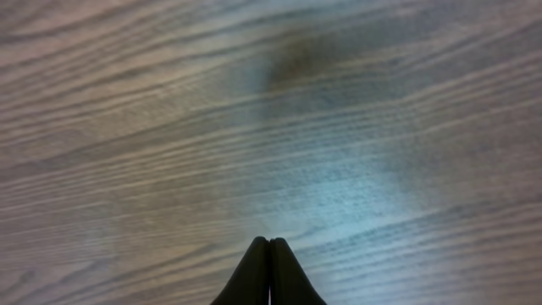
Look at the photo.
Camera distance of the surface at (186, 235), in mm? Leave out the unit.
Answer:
195
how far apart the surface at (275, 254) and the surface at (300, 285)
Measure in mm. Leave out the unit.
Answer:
17
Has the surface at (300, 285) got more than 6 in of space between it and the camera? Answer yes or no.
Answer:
no
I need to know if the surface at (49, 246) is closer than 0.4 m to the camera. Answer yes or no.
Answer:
yes
